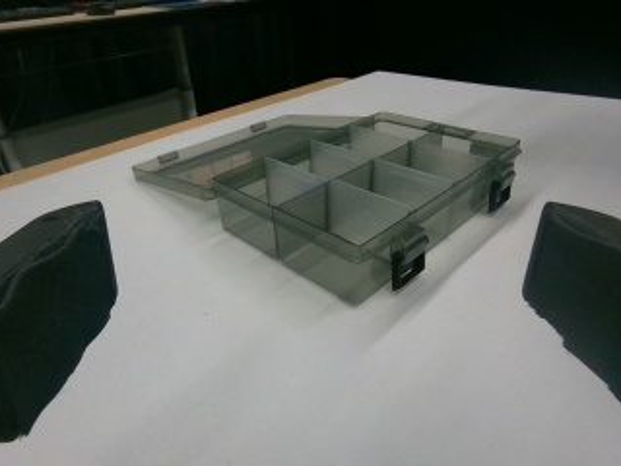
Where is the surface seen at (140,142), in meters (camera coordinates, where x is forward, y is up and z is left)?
(0.509, 0.111, 0.210)

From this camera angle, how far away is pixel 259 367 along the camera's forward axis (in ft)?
0.66

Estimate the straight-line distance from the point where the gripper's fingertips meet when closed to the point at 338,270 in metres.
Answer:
0.13

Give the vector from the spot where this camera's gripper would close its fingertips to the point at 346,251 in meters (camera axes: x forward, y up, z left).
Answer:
(0.107, -0.014, -0.019)

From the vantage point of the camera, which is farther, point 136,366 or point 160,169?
point 160,169

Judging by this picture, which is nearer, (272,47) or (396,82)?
(396,82)

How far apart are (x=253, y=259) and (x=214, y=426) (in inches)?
4.79

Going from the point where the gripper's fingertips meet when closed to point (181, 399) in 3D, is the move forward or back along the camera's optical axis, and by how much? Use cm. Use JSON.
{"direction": "forward", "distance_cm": 7.8}

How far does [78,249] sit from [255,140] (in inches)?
15.38

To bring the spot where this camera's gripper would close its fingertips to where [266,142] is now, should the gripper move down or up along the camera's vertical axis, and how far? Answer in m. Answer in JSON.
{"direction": "up", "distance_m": 0.091}

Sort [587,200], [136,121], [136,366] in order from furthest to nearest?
[136,121], [587,200], [136,366]

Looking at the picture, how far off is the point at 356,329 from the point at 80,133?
1.60 metres

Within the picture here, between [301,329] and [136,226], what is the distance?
17.0 cm

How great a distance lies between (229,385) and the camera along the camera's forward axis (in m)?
0.19

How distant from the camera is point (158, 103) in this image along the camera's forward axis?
1618mm

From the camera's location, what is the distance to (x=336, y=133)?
1.189 ft

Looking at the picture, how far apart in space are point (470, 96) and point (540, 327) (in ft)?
1.54

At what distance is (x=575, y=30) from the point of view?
26.26 inches

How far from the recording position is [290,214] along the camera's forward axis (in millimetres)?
242

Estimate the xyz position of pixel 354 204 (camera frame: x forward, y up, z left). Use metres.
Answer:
(0.268, 0.018, -0.027)

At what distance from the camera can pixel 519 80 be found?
0.76 meters

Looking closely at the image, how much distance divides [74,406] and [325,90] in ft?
1.91

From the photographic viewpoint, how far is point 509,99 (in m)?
0.58

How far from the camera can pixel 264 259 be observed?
277mm

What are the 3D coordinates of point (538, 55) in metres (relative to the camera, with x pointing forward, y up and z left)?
(0.721, 0.298, -0.380)

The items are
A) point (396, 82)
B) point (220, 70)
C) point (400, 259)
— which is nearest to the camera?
point (400, 259)

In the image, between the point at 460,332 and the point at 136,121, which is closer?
the point at 460,332
